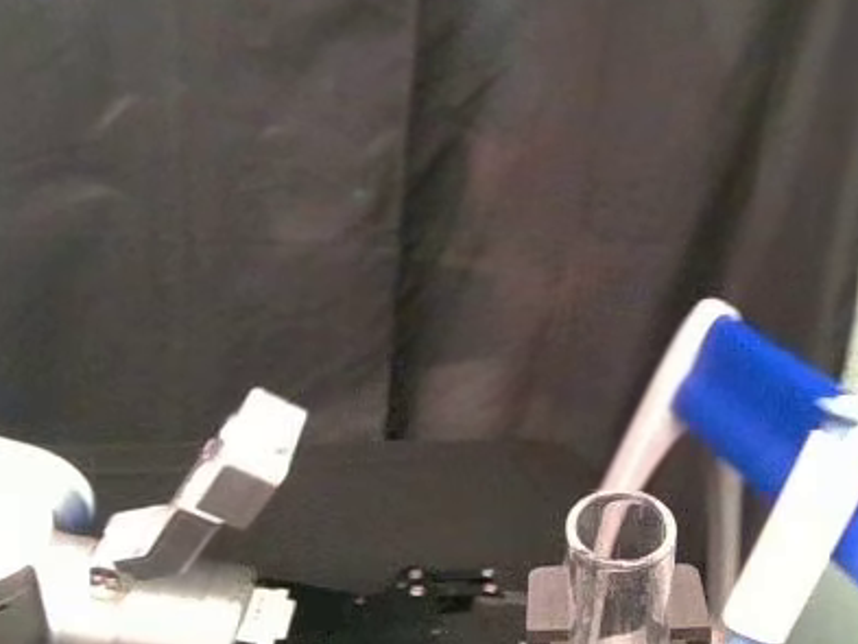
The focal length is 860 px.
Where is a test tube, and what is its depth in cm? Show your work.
Location: (621, 533)
Edge pixels: (570, 629), (669, 629)
Span in the image = 669 - 570 = 99 px
Actual span ≈ 1.8 cm
Depth = focal length × actual span / span in the image = 860 × 1.8 / 99 = 15.6 cm
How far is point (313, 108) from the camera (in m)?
0.733
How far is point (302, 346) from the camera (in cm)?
80.7
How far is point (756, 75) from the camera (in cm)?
85.4
